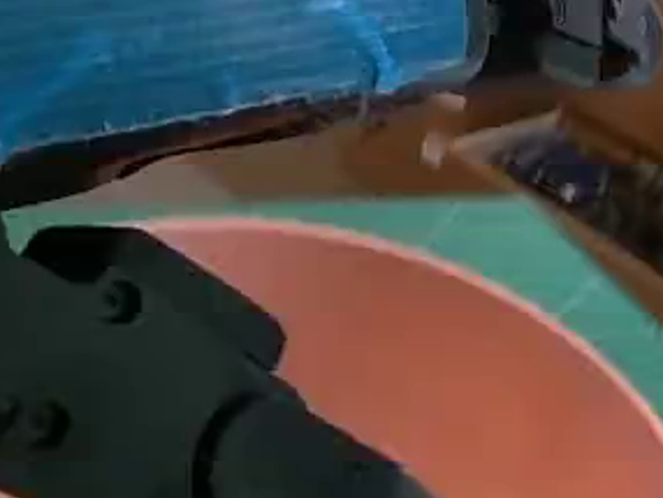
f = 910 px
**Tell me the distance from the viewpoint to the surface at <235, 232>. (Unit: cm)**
28.3 cm

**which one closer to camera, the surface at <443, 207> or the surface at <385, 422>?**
The surface at <385, 422>

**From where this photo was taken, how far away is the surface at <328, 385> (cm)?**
30.0 cm

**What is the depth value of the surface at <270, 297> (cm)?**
29.3 cm

